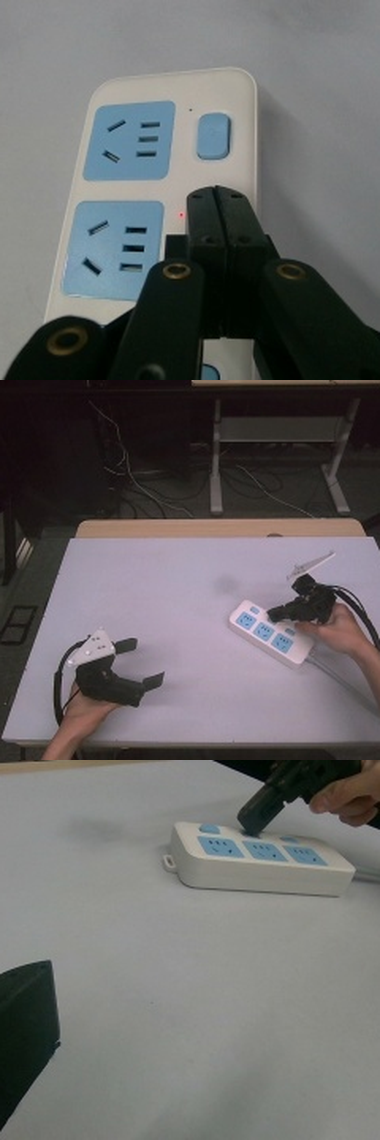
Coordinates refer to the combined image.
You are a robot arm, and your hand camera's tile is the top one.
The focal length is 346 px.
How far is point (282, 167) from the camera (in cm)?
14.5
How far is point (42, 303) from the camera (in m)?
0.150
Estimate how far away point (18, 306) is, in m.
0.152
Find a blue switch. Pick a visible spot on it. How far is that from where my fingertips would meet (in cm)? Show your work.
Where the fingertips would meet: at (205, 210), depth ≈ 11.2 cm
Blue switch: at (215, 133), depth ≈ 12.3 cm
Ahead = object depth - fingertip depth = 12.3 - 11.2 = 1.1 cm
Right of the fingertips ≈ 0.5 cm
Down from the fingertips ≈ -2.7 cm
Straight-line distance = √(ahead² + right² + down²) = √(1.1² + 0.5² + (-2.7)²) = 3.0 cm
